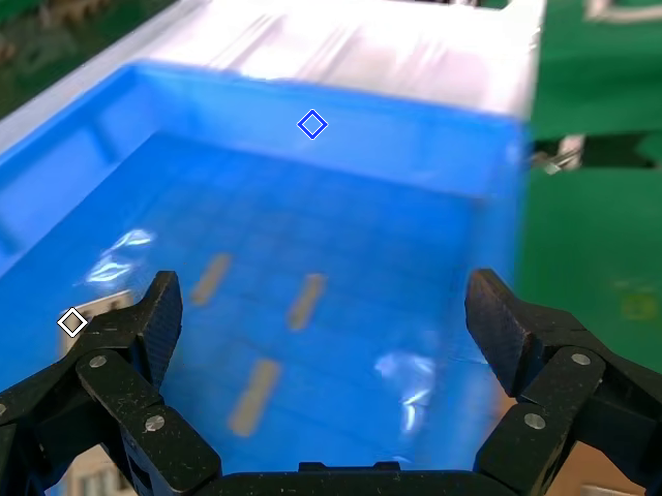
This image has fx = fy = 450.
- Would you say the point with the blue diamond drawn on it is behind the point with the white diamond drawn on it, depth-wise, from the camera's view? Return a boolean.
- true
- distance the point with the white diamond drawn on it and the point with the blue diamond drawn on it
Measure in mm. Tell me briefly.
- About 218 millimeters apart.
